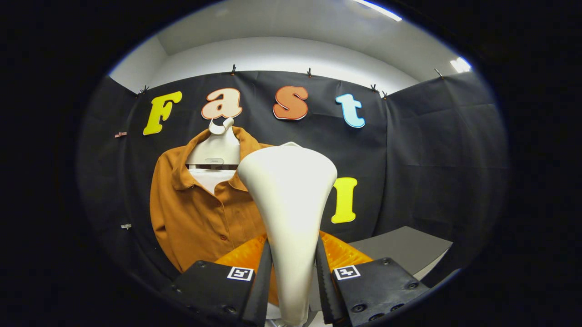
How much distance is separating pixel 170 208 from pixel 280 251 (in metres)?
0.322

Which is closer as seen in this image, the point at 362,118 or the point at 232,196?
the point at 232,196

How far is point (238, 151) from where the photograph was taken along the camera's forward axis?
1.111 ft

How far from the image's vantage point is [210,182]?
11.75 inches

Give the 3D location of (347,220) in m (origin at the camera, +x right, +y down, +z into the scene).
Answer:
(0.325, 0.364, 0.829)

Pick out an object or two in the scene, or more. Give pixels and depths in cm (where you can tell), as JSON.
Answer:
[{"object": "light strip", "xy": [377, 9]}, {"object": "grey table", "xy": [404, 250], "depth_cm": 32.4}, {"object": "white hanger", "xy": [215, 148]}, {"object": "black cloth wall", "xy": [423, 159]}, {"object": "orange shirt", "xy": [200, 213]}, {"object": "white steamer", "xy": [287, 200]}]

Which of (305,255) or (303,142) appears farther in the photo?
(303,142)

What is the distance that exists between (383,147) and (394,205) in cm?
48.2

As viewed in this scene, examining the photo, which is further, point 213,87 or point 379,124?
point 379,124

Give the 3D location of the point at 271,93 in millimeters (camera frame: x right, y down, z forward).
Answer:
(-132, -508, 753)

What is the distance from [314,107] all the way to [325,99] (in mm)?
119

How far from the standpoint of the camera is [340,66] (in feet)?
3.476

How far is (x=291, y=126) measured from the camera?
781 mm

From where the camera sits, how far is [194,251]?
23.5 cm

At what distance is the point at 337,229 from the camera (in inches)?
31.82

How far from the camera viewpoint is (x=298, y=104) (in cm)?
78.1

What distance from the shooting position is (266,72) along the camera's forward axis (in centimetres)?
76.7

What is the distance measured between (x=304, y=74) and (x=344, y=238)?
128.0 centimetres
